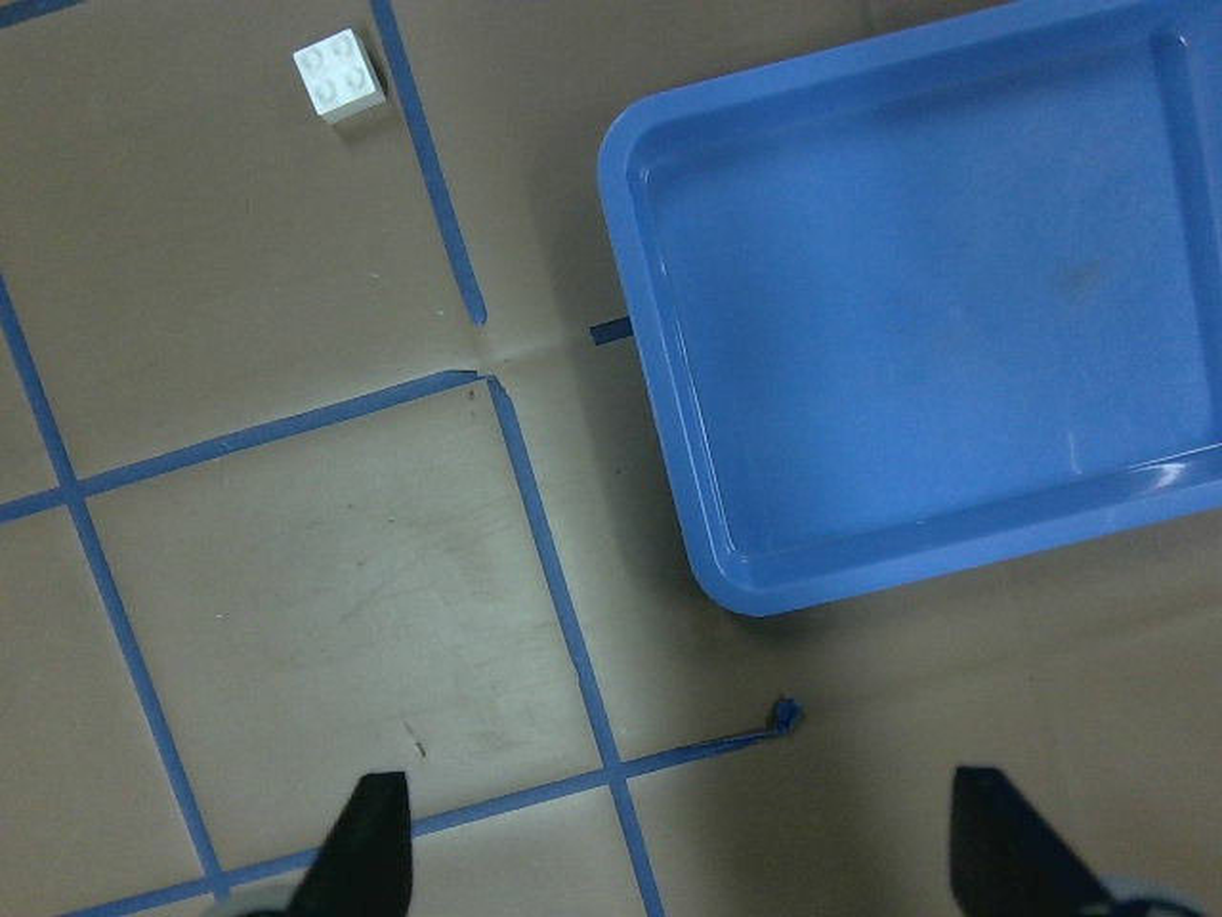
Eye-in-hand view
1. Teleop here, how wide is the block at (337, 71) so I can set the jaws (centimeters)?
About 3.3 centimeters across.
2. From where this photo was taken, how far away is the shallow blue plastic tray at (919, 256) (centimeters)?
Looks like 46.3 centimeters.
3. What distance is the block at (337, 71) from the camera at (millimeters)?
Maybe 435 millimeters.
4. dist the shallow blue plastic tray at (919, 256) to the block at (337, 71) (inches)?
Roughly 12.2 inches in a straight line.
